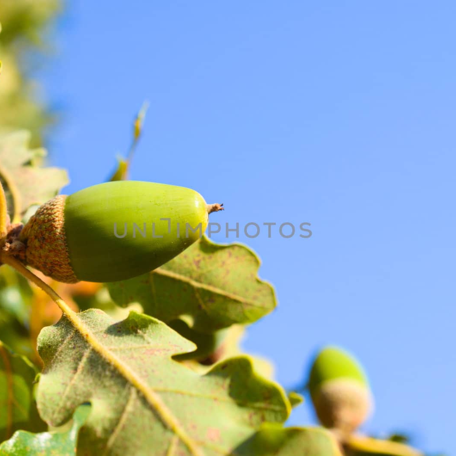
**Compute the norm of the vector from the green oak leaf near (201, 287) to the acorn nut near (114, 230). Use centimetres.**
Roughly 2.9 cm in a straight line.

**Depth reading at the point at (148, 296)? Use centimetres.**
Estimated at 17.1 cm.

**What's the range from the camera to the acorn cap near (49, 241)? Use centimetres.**
Depth: 15.1 cm.

**quick check: the green oak leaf near (201, 287) or the acorn nut near (114, 230) closer to cam?**
The acorn nut, it seems.

**Distance of the point at (103, 214) from the lens? Use centimetres.**
It's 14.8 cm away.

**What is the depth value of the point at (242, 283)? Use centimetres.**
About 17.1 cm from the camera.

**Guess how far the point at (220, 269) is from the lens. Use centimetres.**
Estimated at 17.2 cm.

